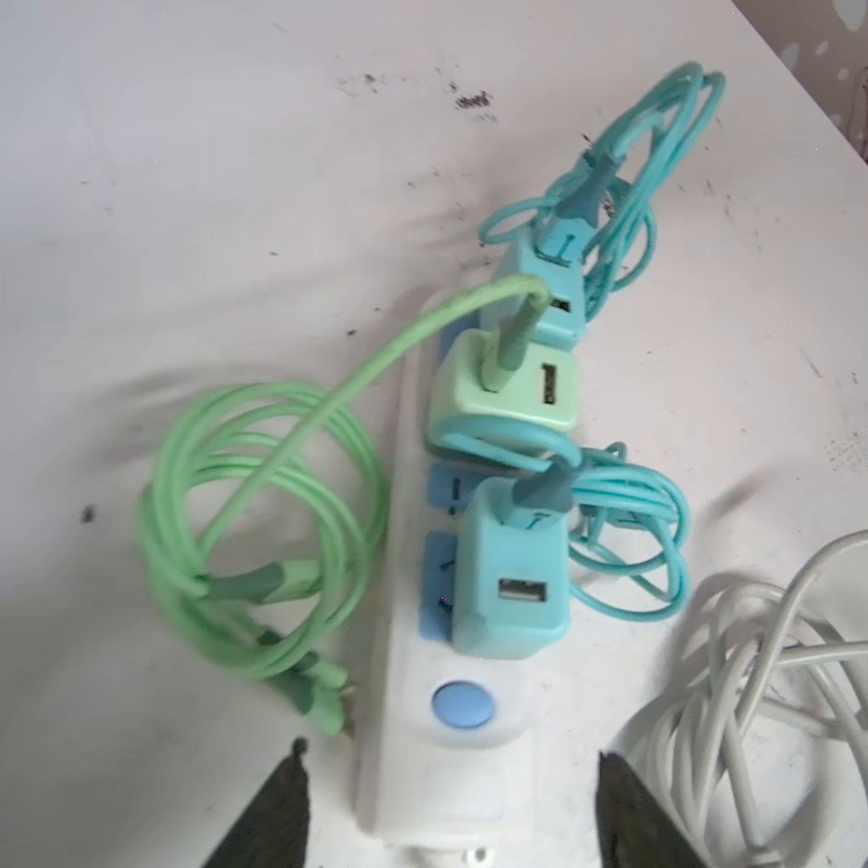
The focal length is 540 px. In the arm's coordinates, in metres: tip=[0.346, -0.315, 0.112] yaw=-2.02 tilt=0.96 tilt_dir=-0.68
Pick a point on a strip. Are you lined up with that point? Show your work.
Strip: at (398, 659)
Where the gripper would land, going straight down: (377, 769)
Gap right in the image ≈ 0.005 m
Gap up in the image ≈ 0.027 m
Image right, in the arm's axes = (cos(yaw), sin(yaw)) = (cos(-2.02), sin(-2.02)) = (-0.434, -0.901)
Image up, in the arm's axes = (-sin(yaw), cos(yaw)) = (0.901, -0.434)
Move = gap right · image right + gap up · image up = 0.005 · (-0.434, -0.901) + 0.027 · (0.901, -0.434) = (0.022, -0.016) m
Goal = tip + move = (0.346, -0.315) + (0.022, -0.016) = (0.368, -0.331) m
Length of the move = √(0.022² + (-0.016)²) = 0.027 m
Lined up (within 0.02 m)? 0.027 ≥ 0.02, so no
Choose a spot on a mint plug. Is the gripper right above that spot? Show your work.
Mint plug: at (501, 392)
Where the gripper would land, going straight down: (377, 769)
Gap right in the image ≈ 0.023 m
Gap up in the image ≈ 0.092 m
Image right, in the arm's axes = (cos(yaw), sin(yaw)) = (cos(-2.02), sin(-2.02)) = (-0.434, -0.901)
Image up, in the arm's axes = (-sin(yaw), cos(yaw)) = (0.901, -0.434)
Move = gap right · image right + gap up · image up = 0.023 · (-0.434, -0.901) + 0.092 · (0.901, -0.434) = (0.073, -0.061) m
Goal = tip + move = (0.346, -0.315) + (0.073, -0.061) = (0.419, -0.376) m
Length of the move = √(0.073² + (-0.061)²) = 0.095 m
Lined up (within 0.02 m)? 0.095 ≥ 0.02, so no
